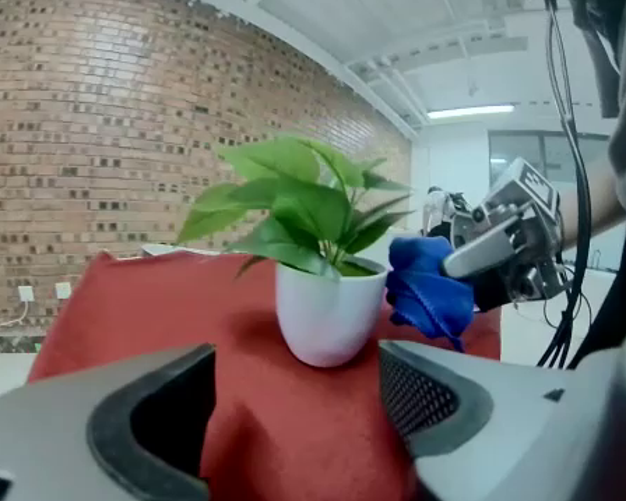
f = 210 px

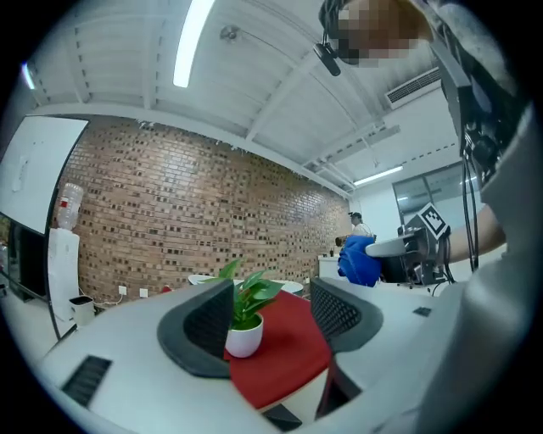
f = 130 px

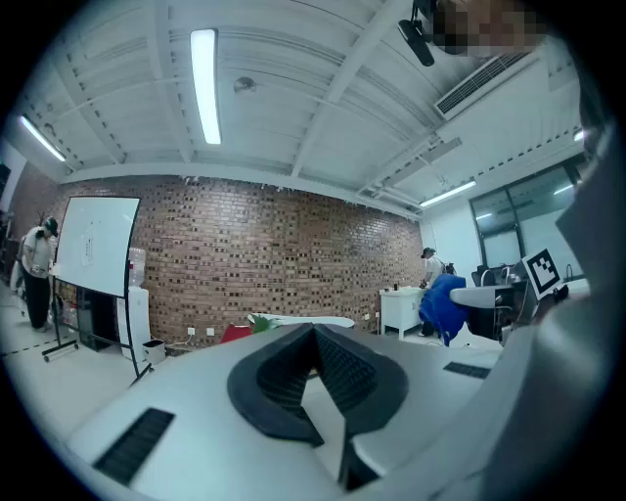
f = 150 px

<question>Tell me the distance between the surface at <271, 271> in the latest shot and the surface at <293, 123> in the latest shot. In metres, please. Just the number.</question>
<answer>2.23</answer>
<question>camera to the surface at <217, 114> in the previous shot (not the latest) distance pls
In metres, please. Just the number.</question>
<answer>1.92</answer>
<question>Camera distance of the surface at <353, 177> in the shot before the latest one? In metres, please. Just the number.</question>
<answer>3.76</answer>
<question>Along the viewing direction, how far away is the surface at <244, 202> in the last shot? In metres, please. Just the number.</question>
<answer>2.23</answer>
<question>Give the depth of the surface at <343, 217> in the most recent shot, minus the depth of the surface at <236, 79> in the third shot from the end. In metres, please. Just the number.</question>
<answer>1.51</answer>
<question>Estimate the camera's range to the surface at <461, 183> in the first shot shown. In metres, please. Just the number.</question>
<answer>3.58</answer>
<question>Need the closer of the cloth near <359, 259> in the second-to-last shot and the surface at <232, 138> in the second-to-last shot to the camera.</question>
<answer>cloth near <359, 259> in the second-to-last shot</answer>
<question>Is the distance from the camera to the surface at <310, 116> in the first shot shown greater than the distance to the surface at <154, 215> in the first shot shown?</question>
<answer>Yes.</answer>
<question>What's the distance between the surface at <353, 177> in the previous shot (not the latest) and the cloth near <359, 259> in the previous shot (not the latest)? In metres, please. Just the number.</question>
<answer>4.48</answer>
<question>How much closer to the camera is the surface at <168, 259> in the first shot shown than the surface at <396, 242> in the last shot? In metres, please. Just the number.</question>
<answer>3.01</answer>
